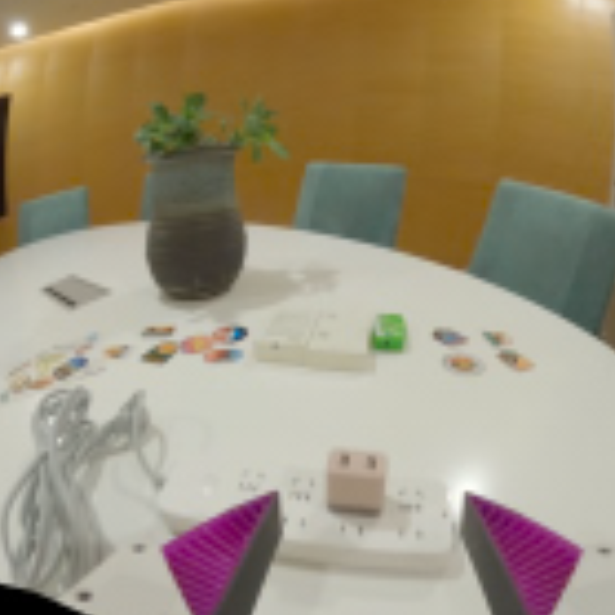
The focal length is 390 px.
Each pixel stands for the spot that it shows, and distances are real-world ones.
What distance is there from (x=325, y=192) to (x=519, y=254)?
0.86 metres

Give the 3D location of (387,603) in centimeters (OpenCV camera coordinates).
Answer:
(4.5, 19.7, 19.9)

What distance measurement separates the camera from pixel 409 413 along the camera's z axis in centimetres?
39.7

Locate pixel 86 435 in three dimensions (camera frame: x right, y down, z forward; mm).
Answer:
(-238, 122, 338)

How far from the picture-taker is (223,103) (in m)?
2.80

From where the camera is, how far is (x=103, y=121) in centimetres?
267.1

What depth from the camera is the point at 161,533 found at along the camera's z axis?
0.26 metres

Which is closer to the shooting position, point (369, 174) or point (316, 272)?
point (316, 272)

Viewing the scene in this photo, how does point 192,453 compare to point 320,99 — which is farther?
point 320,99

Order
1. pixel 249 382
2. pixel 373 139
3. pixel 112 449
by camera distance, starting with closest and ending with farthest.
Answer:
pixel 112 449, pixel 249 382, pixel 373 139

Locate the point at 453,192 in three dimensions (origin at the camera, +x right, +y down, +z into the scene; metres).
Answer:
(0.925, -0.781, 2.346)

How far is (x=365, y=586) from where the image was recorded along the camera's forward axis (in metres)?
0.21

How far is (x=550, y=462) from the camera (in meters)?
0.31

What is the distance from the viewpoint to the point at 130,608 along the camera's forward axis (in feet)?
0.21

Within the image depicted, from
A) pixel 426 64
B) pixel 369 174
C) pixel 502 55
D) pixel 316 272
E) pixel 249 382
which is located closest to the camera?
pixel 249 382

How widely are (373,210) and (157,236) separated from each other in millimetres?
1006

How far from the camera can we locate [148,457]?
34.0 centimetres

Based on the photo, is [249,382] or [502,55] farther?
[502,55]

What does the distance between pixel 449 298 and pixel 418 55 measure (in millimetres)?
2265

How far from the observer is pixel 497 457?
0.32 metres

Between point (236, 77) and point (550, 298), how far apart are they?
9.422 feet

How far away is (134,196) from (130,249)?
2.19m

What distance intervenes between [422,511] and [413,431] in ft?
0.43
